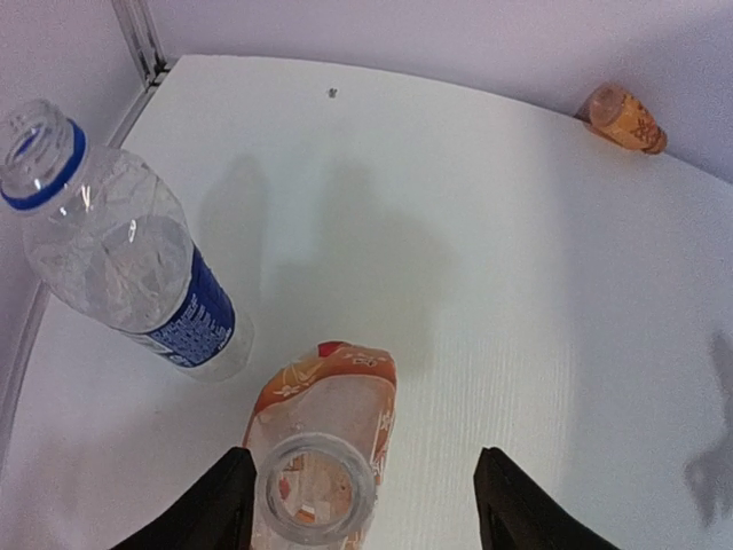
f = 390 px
Depth aside, aligning with the bottle at (108, 243) needs a move of 8.2 cm to the left and 4.9 cm up.
Only counting the approach direction, the bottle at (108, 243) is forward of the fingertip plane by 3.7 cm.
